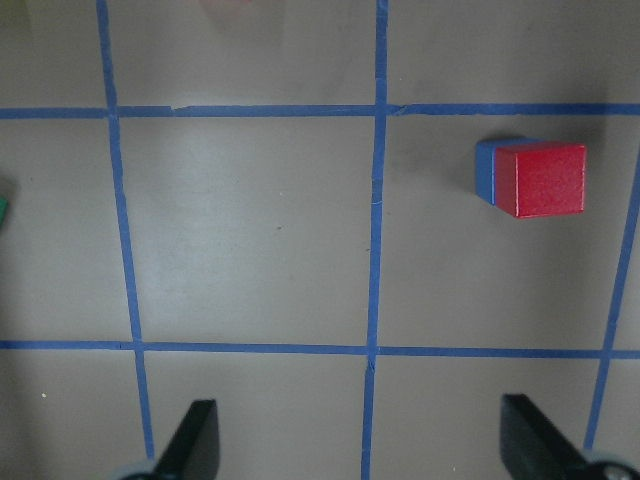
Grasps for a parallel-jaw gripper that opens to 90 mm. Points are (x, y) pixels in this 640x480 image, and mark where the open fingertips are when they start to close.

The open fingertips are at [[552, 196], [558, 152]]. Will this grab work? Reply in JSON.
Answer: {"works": false, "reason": "too_narrow"}

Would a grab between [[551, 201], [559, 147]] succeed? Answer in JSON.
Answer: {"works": false, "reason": "too_narrow"}

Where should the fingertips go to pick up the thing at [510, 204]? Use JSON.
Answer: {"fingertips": [[529, 223], [536, 126]]}

